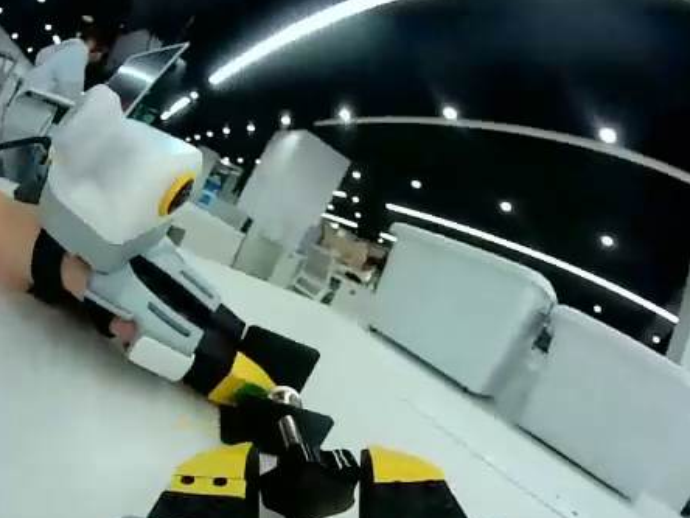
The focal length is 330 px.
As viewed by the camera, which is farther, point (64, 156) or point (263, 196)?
point (263, 196)

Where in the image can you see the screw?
(288,423)

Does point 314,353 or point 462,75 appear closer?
point 314,353

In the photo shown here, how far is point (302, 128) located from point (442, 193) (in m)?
2.327

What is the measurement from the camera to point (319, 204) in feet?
14.774

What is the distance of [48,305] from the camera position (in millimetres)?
150

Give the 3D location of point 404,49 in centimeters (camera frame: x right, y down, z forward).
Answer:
(61.7, -201.0, 263.9)

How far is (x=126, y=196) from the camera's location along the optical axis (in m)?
0.123

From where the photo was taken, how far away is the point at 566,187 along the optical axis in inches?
126.16

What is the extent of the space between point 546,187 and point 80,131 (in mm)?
4335

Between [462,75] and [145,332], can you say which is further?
[462,75]

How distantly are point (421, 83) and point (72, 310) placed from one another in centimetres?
353.4

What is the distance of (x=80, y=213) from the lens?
11.2 cm

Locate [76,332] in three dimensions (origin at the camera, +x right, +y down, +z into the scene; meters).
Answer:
(-0.163, 0.041, 0.148)

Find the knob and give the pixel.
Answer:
(303, 486)

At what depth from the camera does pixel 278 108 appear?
15.553ft

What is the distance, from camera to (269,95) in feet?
14.546

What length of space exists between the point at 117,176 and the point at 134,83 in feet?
2.363

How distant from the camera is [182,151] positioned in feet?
0.472
